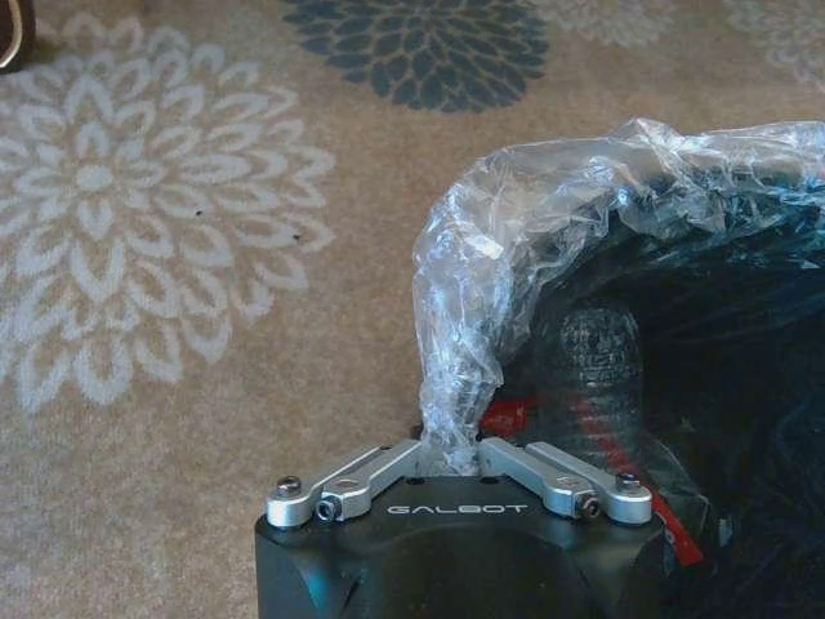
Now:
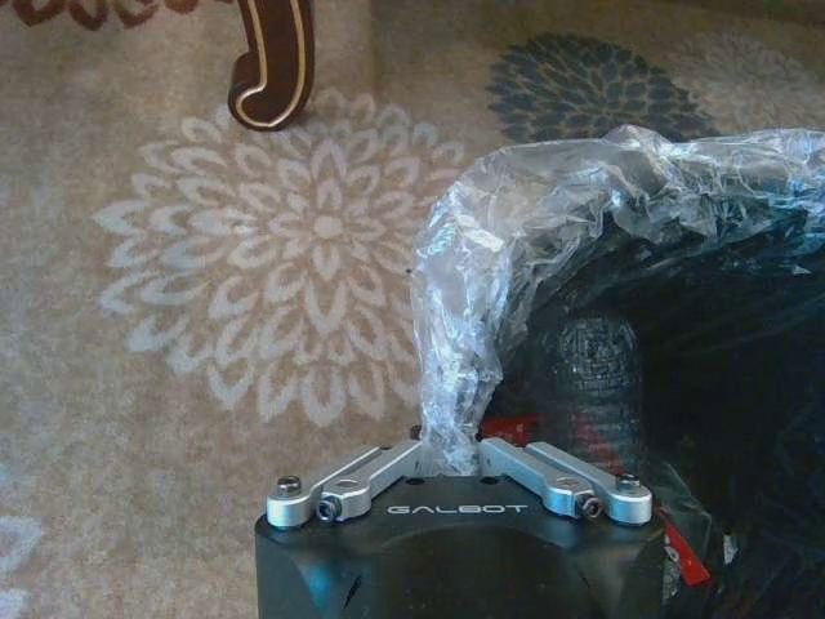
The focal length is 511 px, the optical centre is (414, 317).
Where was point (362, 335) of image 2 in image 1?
[148, 294]
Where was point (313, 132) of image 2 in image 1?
[64, 69]
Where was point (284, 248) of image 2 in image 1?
[38, 209]
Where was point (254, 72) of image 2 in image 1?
out of view
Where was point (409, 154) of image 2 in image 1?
[190, 82]
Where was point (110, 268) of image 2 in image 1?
out of view
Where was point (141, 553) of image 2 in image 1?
out of view
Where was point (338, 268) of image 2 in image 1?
[111, 223]
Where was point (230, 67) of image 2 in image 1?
out of view
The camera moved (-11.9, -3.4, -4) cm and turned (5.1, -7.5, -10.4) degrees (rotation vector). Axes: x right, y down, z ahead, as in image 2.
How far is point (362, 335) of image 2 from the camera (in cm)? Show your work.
Match in image 1: (148, 294)
Lens distortion: small
With the camera's turn undone = (148, 294) rotated by (-5.1, 7.5, 10.4) degrees = (232, 300)
Parallax in x = 232 - 362 = -130 px
Pixels from centre = 232 - 414 = -182 px
Depth = (focal length * move right - pixels from centre * move ahead) / parallax = (511 * (-11.9) - (-182) * (-4)) / (-130) = (-6080.9 - 728) / (-130) = -6808.9 / (-130) = 52.4 cm
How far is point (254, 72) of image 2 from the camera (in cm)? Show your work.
Match in image 1: out of view, so can't triangulate
Estimated depth: about 55.5 cm
